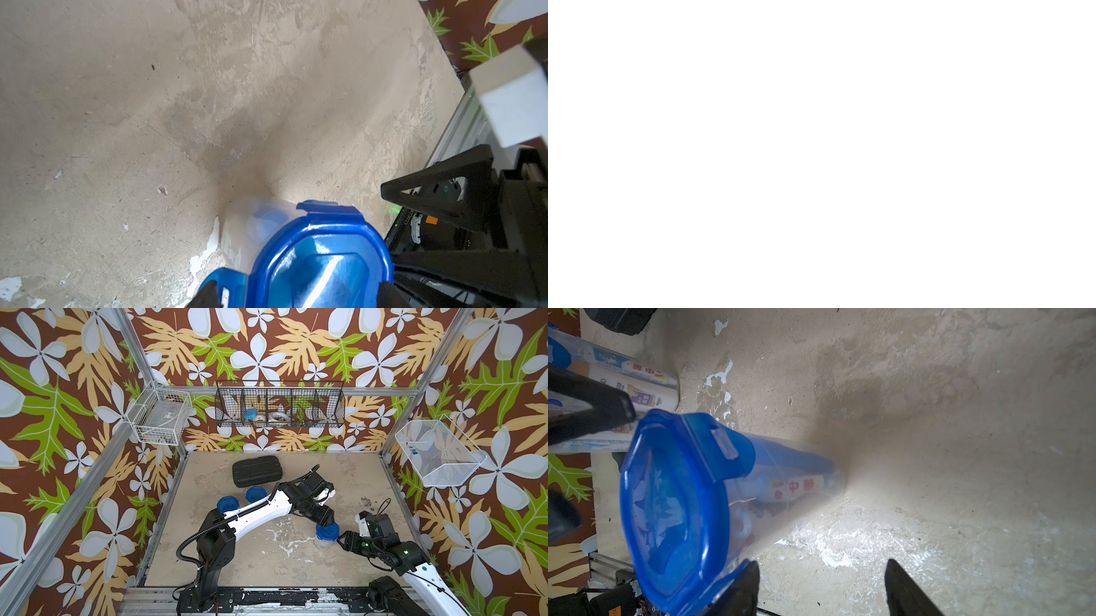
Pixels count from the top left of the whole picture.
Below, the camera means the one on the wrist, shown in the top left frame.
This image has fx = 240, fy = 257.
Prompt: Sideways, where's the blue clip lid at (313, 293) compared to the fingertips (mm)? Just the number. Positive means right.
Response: 7

